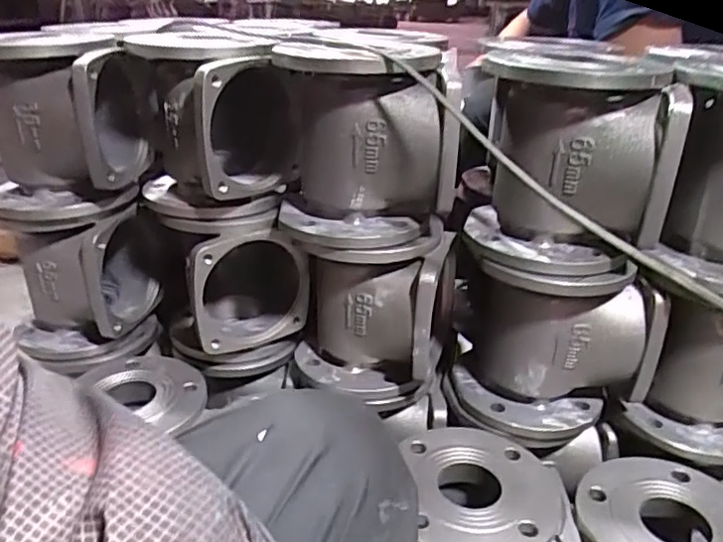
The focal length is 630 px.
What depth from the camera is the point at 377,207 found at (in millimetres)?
697

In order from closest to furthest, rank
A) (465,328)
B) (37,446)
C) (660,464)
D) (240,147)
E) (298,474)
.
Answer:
(37,446)
(298,474)
(660,464)
(240,147)
(465,328)

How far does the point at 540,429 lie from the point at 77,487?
573 millimetres

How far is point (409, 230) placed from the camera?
0.690 m

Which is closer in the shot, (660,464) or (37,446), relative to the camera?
(37,446)

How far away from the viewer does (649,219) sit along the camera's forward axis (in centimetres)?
59.4

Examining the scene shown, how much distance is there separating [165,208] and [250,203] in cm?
10.1

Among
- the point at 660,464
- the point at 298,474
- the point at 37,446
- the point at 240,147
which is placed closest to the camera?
the point at 37,446

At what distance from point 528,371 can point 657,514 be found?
18.9 cm

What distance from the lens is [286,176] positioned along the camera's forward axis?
0.767 meters

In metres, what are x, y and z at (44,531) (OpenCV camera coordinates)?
(-0.109, 0.089, 0.217)

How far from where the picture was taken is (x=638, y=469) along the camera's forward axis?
67.0cm

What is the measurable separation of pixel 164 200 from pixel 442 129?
0.344m

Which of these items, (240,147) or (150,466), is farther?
(240,147)

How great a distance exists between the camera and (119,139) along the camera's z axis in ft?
2.603

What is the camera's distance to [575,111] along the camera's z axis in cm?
58.7

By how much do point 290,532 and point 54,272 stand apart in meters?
0.616

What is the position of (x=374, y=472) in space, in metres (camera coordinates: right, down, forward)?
(0.007, 0.101, 0.317)

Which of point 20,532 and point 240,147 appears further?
point 240,147

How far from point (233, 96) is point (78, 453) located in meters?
0.539

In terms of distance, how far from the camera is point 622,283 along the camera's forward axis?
0.647m

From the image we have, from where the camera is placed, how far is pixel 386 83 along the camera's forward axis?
2.008ft

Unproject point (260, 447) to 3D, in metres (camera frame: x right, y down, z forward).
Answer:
(-0.049, 0.087, 0.310)
